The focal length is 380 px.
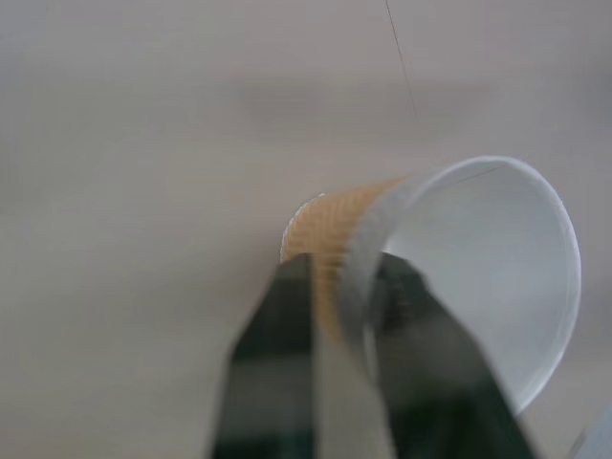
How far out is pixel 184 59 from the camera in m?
0.150

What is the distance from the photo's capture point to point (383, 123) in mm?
208

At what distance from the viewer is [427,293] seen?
7.3 centimetres

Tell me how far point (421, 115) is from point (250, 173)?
0.114m

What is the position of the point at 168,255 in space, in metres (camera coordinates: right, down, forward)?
(-0.055, 0.011, 0.157)

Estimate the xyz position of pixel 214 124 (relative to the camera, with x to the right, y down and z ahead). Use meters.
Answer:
(-0.037, -0.045, 0.160)

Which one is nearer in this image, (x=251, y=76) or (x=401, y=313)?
(x=401, y=313)

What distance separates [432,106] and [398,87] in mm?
28

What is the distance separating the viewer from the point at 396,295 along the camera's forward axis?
74 millimetres

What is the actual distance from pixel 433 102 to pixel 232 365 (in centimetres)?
20.9

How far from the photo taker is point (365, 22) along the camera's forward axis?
0.194 meters

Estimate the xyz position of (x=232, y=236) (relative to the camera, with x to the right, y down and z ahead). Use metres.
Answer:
(-0.030, 0.003, 0.169)

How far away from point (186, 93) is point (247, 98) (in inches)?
1.05

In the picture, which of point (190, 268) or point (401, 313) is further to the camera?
point (190, 268)

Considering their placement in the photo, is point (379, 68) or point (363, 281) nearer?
point (363, 281)

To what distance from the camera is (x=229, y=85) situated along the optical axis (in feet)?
0.530

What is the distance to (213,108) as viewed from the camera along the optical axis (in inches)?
6.28

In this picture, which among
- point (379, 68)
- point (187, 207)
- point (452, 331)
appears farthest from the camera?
point (379, 68)

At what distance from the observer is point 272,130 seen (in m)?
0.175

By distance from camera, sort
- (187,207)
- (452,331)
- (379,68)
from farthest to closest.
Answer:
(379,68)
(187,207)
(452,331)

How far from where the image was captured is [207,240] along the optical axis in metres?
0.164

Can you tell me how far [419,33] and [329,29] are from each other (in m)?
0.062

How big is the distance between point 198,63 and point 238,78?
18mm
